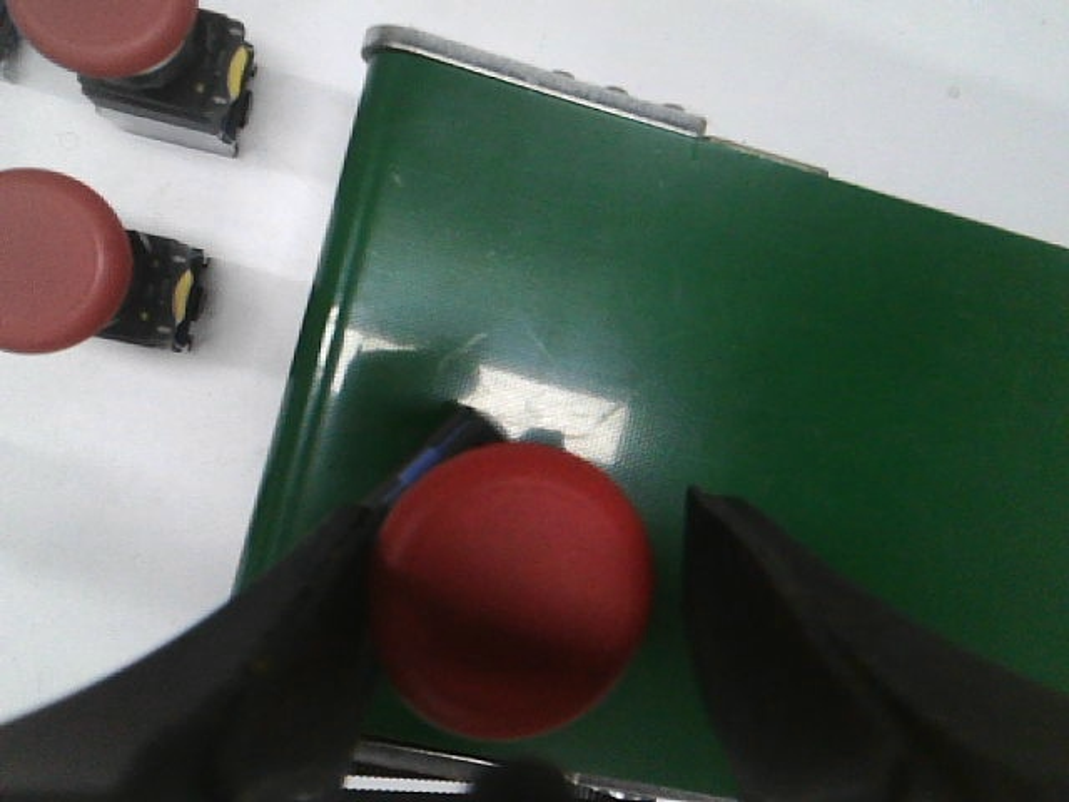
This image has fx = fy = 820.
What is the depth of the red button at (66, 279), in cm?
17.0
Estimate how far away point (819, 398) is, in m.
0.20
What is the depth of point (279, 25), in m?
0.25
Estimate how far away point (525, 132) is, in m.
0.19
